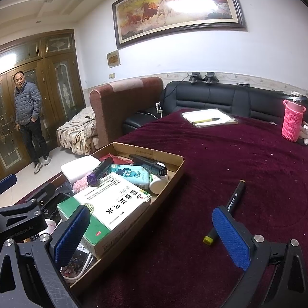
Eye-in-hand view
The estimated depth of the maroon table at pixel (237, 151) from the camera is 355 millimeters.
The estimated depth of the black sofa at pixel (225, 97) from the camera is 1274 millimeters.
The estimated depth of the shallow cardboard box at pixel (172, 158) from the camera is 295 millimeters.
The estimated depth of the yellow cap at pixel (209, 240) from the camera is 157 millimeters.
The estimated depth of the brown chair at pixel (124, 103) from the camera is 1442 millimeters.
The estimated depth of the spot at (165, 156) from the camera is 305 millimeters.
